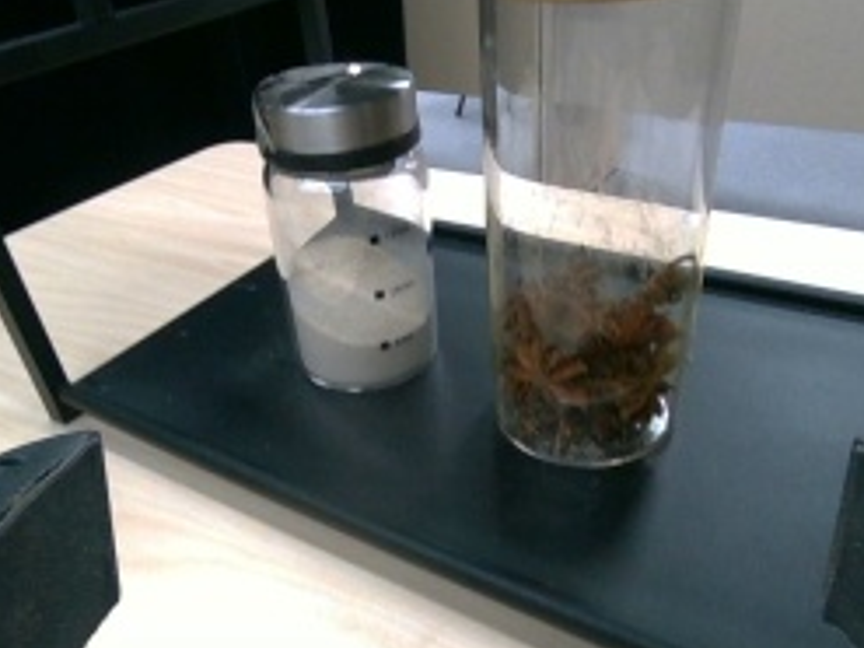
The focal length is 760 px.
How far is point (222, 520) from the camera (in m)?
0.260
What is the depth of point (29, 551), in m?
0.075
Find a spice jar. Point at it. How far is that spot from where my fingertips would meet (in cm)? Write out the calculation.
Where the fingertips would meet: at (454, 451), depth: about 11.2 cm
Spice jar: at (337, 110), depth: about 23.4 cm
Forward = object depth - fingertip depth = 23.4 - 11.2 = 12.2 cm
Right of the fingertips: about -2.6 cm
Down from the fingertips: about -9.8 cm
Distance = sqrt(forward^2 + right^2 + down^2) = sqrt(12.2^2 + (-2.6)^2 + (-9.8)^2) = 15.9 cm
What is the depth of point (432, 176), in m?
0.505
